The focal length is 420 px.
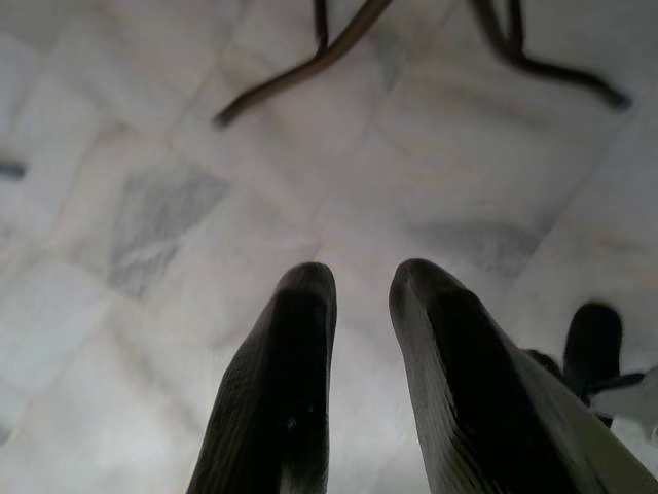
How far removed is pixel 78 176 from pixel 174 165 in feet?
0.653

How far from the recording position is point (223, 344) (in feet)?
2.247

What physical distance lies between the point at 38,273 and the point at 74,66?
0.406 metres

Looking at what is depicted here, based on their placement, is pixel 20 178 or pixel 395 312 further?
pixel 20 178

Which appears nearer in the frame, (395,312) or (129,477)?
(395,312)

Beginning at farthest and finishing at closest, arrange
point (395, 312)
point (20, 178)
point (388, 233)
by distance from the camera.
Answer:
point (20, 178) > point (388, 233) > point (395, 312)

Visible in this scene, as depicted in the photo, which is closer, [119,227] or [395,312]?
[395,312]

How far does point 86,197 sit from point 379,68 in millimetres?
566

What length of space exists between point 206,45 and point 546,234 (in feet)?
2.235

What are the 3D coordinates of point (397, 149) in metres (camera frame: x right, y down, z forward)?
(0.104, -0.154, 0.668)

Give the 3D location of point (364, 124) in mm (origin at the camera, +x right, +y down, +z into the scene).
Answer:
(53, -197, 677)

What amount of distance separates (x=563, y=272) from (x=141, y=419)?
70.9 centimetres

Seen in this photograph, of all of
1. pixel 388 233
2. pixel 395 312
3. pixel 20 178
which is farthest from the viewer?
pixel 20 178

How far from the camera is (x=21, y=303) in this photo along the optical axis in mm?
750

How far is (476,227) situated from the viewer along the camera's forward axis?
64.4cm

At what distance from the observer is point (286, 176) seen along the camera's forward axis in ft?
2.253

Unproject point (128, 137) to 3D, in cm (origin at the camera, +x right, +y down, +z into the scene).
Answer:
(-37.6, -20.3, 77.9)

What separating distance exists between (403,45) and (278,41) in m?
0.226

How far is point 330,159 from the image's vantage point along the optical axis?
0.678m

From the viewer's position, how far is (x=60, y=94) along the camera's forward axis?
2.691 ft

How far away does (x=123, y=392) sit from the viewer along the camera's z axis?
704 mm

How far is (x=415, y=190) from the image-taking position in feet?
2.159

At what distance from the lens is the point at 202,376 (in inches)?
27.04
